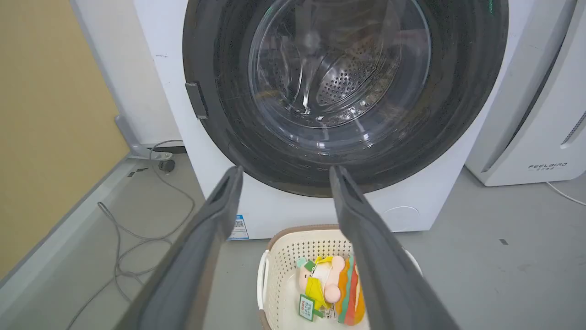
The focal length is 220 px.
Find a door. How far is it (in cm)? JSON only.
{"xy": [219, 59], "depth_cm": 34.6}
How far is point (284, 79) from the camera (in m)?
0.422
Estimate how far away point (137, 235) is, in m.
0.731
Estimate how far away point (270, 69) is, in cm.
40.4
